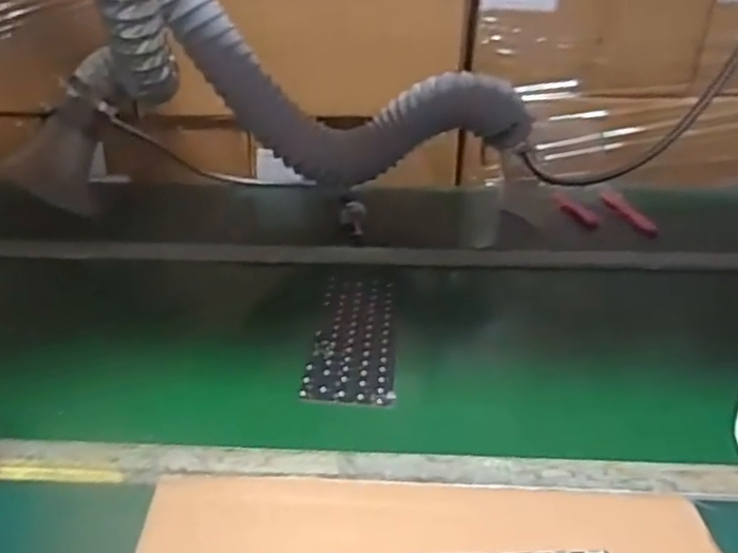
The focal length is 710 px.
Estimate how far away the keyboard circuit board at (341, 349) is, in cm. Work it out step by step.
Edge pixels: (347, 276), (347, 405)
Real size ~ 14.8 cm
Size in the image = 405 - 276 = 129 px
Distance from the camera = focal length * real size / size in the image = 710 * 14.8 / 129 = 81.5 cm
